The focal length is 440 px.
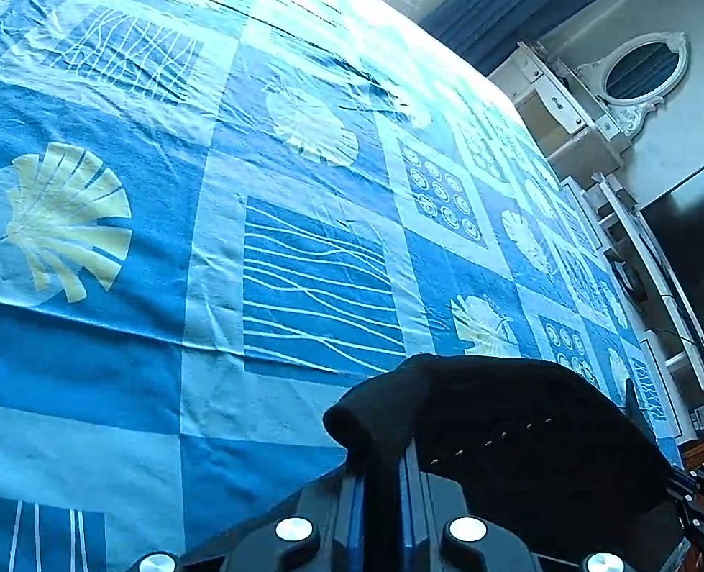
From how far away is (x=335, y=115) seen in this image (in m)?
0.53

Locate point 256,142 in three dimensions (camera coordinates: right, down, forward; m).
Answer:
(-0.091, -0.136, 0.397)

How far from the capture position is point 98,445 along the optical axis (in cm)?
17.9

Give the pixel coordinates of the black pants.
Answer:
(528,437)

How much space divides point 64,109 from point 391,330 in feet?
1.07

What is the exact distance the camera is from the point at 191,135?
0.35 meters

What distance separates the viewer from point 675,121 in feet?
6.74

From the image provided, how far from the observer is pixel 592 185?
2.32m

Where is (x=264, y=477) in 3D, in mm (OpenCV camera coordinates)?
(-49, 104, 225)

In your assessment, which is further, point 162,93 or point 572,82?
point 572,82

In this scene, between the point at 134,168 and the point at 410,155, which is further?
the point at 410,155

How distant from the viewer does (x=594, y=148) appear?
86.77 inches

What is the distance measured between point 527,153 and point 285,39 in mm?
905

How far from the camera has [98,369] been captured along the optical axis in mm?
201

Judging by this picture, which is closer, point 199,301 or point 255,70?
point 199,301

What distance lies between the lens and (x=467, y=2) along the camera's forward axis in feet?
8.16

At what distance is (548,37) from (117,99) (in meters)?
3.47

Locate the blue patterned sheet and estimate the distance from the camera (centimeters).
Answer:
(96, 373), 20.0 centimeters

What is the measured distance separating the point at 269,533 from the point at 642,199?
9.102 ft
